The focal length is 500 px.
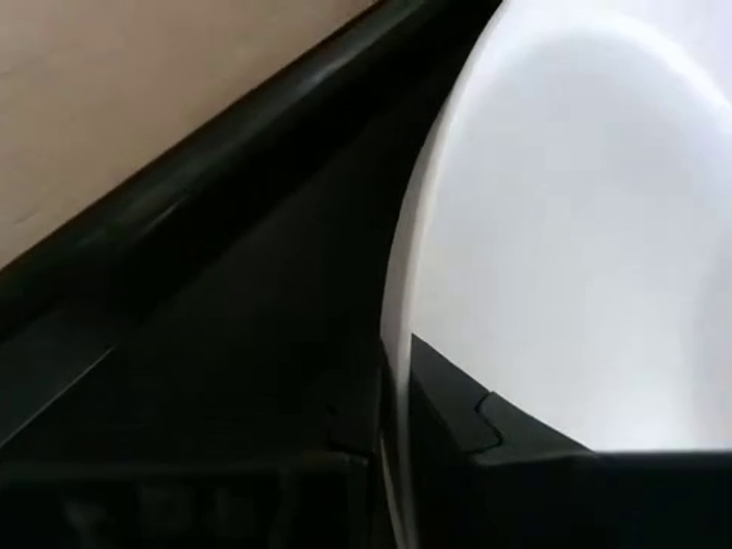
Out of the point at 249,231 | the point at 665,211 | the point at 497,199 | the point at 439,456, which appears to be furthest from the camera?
the point at 665,211

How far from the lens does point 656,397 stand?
6.72 inches

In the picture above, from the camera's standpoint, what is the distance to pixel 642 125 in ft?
0.573

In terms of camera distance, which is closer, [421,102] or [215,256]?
[215,256]

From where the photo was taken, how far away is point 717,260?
19.4 centimetres

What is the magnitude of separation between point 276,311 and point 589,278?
0.101 meters

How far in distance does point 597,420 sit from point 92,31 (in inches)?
6.72

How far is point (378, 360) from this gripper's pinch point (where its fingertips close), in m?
0.023

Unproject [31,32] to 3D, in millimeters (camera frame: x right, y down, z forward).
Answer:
(-68, -49, 98)

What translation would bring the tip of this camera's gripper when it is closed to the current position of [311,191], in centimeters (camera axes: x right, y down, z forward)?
(-2.1, -3.9, 1.6)

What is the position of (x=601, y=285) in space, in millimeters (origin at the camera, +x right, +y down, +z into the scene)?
(76, 4, 161)

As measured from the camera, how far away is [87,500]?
34mm

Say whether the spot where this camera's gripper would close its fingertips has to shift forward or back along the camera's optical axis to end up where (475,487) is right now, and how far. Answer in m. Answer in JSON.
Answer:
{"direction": "back", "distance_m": 0.053}

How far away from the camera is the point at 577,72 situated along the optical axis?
156 millimetres

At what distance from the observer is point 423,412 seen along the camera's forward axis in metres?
0.076

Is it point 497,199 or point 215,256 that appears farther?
point 497,199

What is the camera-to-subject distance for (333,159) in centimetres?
12.9

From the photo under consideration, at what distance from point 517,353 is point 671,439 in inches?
3.06

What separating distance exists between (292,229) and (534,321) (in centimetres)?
7.5

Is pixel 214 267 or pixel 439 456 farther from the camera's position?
pixel 214 267

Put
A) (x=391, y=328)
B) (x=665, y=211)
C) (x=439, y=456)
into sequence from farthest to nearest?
(x=665, y=211)
(x=391, y=328)
(x=439, y=456)

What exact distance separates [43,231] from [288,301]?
0.054 meters

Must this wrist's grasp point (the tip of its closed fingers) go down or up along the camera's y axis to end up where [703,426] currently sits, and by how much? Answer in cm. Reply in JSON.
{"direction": "down", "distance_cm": 3.6}

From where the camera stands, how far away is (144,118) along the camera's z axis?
10.8 cm

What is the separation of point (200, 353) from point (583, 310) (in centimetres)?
11.5

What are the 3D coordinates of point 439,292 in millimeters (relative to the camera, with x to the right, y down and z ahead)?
(18, 4, 125)

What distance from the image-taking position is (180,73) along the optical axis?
0.368 feet
